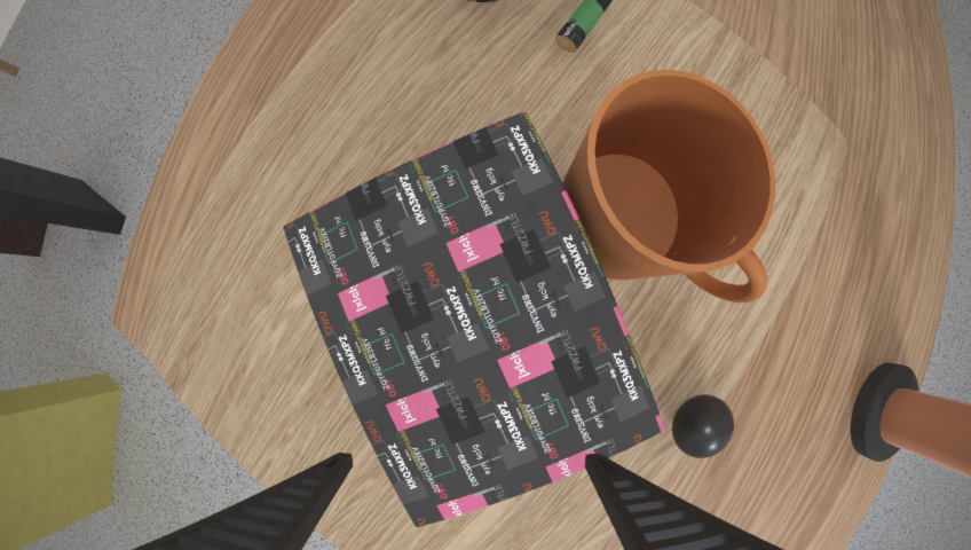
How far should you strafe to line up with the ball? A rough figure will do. right by 5 inches
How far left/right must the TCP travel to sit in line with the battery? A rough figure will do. right by 3 inches
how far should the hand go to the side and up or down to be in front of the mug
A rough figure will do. right by 5 inches; up by 4 inches
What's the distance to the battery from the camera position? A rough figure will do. 10 inches
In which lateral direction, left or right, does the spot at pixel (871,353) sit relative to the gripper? right
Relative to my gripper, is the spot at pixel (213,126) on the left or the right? left
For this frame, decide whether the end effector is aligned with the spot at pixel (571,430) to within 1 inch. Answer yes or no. no
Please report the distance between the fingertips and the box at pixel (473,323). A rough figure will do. 3 inches
